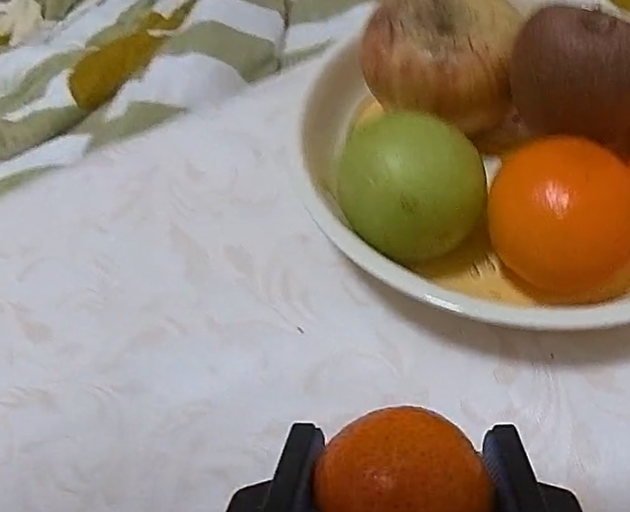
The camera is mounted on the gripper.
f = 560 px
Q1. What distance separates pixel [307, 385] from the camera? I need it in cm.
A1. 19.7 cm.

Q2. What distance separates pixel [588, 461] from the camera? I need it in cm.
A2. 15.9 cm.

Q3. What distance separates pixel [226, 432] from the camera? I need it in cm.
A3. 19.3 cm.

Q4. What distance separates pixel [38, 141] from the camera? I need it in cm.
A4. 64.3 cm.

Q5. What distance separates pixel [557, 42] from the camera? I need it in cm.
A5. 16.5 cm.

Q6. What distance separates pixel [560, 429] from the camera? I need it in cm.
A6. 16.7 cm.

